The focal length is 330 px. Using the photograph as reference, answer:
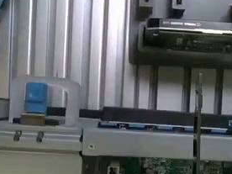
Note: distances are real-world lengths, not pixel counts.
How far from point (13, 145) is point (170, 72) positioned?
22.1 cm

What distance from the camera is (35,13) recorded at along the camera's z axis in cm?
40.1

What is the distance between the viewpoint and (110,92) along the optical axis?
392mm

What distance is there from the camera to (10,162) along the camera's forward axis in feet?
0.735

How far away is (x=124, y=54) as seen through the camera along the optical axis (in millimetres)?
395

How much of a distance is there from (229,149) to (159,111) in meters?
0.161

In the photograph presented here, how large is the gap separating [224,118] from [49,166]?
222 mm

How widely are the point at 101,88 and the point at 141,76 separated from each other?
1.92 inches

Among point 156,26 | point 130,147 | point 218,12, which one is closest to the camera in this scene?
point 130,147

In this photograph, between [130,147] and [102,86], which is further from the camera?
[102,86]

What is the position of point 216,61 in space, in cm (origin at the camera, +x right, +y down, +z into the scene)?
(11.8, -3.0, 38.4)

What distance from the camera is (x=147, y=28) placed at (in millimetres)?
325

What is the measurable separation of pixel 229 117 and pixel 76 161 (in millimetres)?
213

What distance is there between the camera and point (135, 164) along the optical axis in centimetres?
36.6

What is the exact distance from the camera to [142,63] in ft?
1.286

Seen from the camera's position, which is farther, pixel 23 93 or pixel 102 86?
pixel 102 86

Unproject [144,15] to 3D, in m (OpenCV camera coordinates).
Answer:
(0.034, -0.081, 0.391)

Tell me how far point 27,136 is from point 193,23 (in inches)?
7.36

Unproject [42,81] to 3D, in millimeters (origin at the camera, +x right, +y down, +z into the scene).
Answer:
(-53, -3, 253)

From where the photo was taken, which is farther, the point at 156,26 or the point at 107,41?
the point at 107,41

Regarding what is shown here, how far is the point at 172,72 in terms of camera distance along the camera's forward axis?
392 mm

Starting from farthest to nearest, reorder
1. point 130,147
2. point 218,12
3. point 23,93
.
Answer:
point 218,12, point 23,93, point 130,147

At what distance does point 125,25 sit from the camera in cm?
39.7
